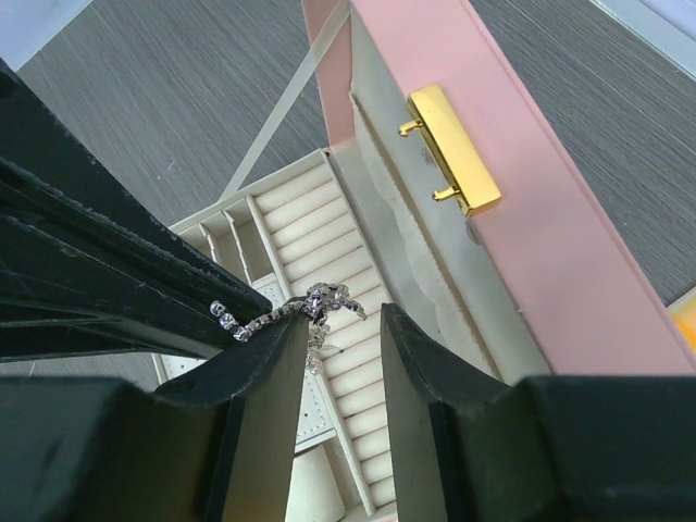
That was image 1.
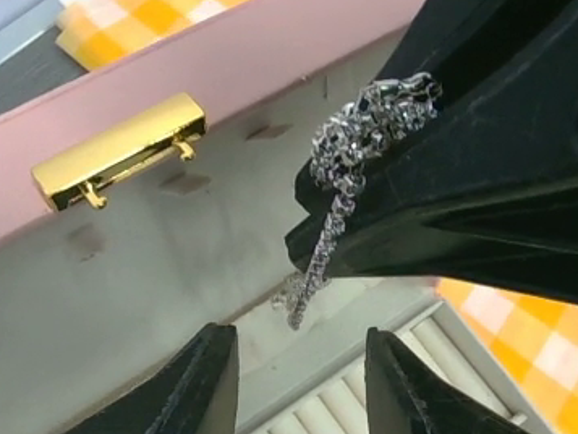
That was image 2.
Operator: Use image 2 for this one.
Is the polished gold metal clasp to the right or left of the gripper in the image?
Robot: left
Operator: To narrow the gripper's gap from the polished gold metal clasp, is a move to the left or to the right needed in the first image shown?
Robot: right
